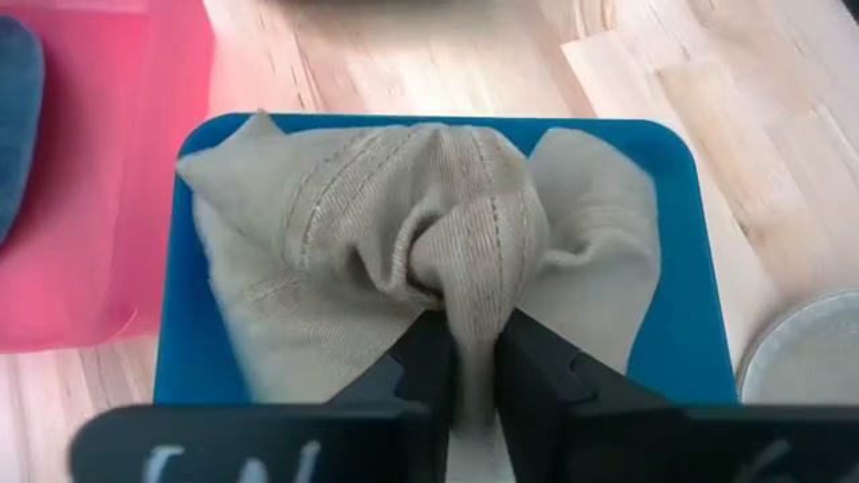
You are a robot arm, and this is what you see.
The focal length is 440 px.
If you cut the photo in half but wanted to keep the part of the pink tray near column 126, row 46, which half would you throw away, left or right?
right
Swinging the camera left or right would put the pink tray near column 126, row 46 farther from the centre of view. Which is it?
right
